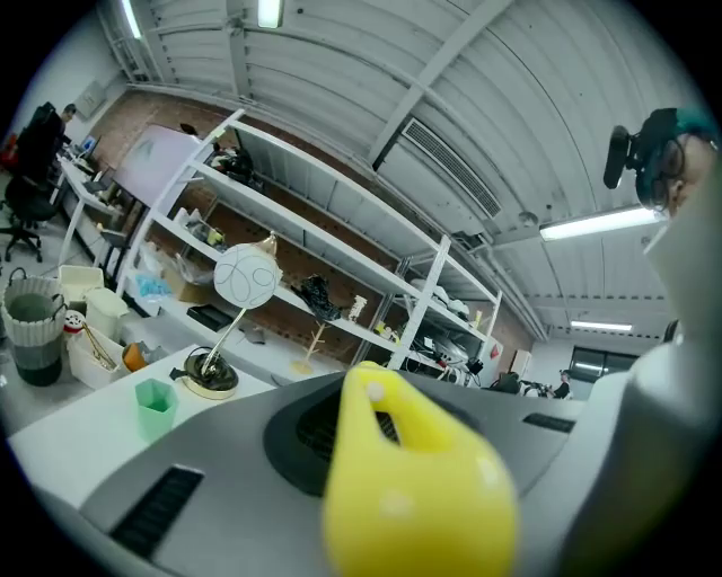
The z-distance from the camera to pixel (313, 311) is 95 centimeters.
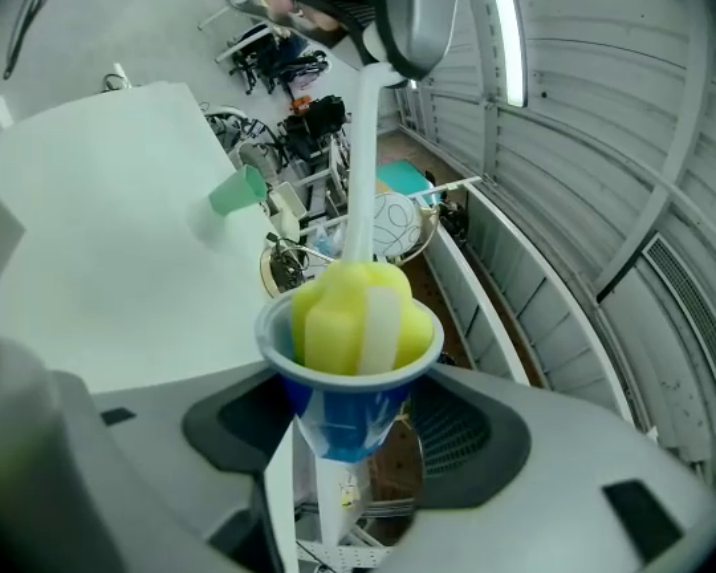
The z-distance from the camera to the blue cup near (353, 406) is 6 centimeters.
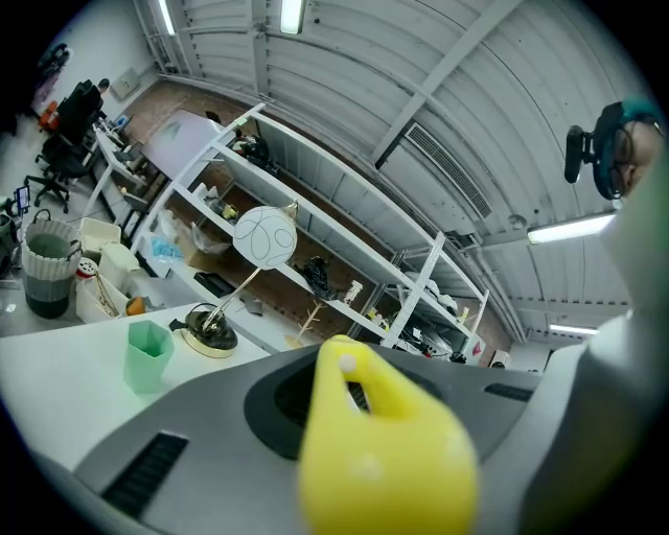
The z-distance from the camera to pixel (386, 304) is 177 centimeters.
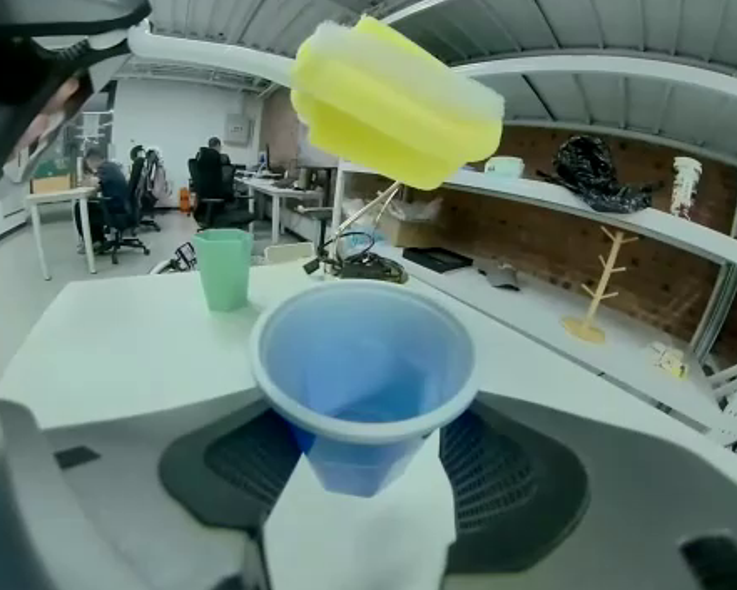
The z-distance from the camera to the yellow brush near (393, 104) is 8 centimeters.
